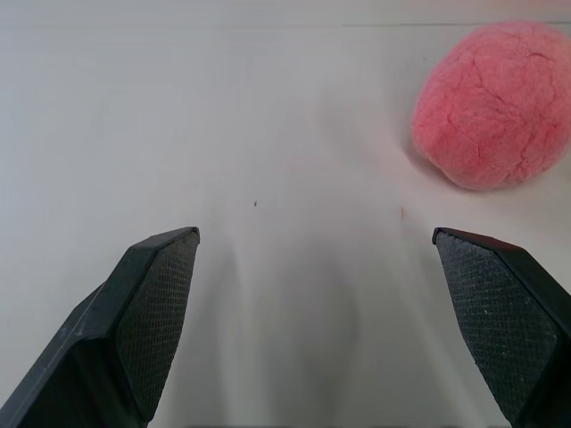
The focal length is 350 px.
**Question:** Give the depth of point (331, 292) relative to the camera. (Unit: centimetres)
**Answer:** Roughly 12.1 centimetres

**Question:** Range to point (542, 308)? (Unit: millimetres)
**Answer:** Roughly 60 millimetres

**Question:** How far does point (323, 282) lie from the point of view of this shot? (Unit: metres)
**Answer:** Roughly 0.123 metres

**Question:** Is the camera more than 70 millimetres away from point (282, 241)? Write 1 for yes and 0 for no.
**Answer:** 1

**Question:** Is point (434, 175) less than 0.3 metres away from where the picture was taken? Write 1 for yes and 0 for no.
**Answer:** 1

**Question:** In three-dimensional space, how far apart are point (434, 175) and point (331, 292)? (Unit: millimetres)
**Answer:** Roughly 78 millimetres

